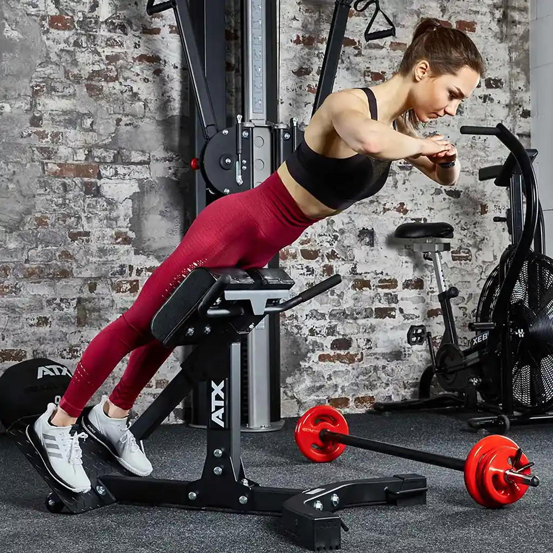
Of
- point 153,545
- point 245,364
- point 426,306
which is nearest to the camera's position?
point 153,545

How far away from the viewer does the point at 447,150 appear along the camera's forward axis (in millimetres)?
2021

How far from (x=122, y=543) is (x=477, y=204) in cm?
340

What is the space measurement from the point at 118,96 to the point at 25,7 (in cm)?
63

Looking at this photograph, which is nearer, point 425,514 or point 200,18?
point 425,514

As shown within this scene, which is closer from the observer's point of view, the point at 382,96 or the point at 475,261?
the point at 382,96

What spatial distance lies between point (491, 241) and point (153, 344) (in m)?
2.95

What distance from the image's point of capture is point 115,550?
6.51 feet

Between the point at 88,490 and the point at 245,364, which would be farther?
the point at 245,364

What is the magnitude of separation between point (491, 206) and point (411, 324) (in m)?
0.93

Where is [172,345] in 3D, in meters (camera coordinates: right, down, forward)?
(-0.30, 0.19, 2.18)

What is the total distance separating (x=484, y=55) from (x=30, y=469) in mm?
3599

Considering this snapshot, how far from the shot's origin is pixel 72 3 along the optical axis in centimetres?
401

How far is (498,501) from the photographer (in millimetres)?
2289

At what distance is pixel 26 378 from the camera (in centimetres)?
334

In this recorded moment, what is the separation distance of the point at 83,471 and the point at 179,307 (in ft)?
2.21

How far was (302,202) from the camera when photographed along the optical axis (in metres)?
2.22

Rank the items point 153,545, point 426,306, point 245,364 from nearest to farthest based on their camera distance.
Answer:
point 153,545 < point 245,364 < point 426,306

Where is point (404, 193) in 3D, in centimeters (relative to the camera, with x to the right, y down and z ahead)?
(77, -50, 461)

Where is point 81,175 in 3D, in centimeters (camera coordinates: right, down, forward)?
(-102, -53, 402)

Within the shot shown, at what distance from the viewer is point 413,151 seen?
1.99 metres

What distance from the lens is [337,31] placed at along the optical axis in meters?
4.07

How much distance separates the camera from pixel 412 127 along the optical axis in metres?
2.48
